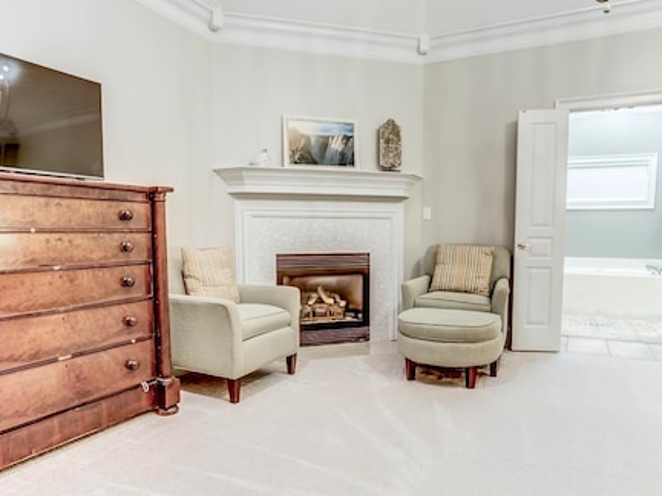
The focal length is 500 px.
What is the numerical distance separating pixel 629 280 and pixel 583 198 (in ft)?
5.33

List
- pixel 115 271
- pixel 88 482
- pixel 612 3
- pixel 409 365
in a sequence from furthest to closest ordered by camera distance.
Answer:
pixel 612 3 → pixel 409 365 → pixel 115 271 → pixel 88 482

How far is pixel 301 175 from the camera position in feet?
14.0

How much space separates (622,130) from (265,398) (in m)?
6.24

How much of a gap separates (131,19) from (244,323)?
2.21 meters

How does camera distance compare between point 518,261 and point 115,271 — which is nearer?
point 115,271

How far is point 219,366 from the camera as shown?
117 inches

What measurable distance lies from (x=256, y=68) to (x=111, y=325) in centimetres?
268

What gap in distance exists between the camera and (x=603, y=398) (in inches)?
121

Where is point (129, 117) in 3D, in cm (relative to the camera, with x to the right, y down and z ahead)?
(-136, -88, 344)

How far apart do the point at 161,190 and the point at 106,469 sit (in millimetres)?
1433

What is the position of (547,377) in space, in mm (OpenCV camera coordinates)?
(1539, 922, 3523)

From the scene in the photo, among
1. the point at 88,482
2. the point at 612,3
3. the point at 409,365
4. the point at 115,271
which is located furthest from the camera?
the point at 612,3

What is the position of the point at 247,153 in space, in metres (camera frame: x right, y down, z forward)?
(-0.71, -0.80, 4.33)

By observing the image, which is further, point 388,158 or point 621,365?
point 388,158

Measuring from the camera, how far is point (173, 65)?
3854 mm

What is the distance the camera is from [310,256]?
4.46 meters

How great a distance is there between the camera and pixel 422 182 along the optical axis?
4889 millimetres

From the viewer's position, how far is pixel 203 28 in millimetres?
4113

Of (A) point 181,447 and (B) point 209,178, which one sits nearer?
(A) point 181,447

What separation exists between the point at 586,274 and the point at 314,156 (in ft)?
12.1

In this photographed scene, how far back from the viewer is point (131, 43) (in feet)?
11.4

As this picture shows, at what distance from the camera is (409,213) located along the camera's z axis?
15.9 ft
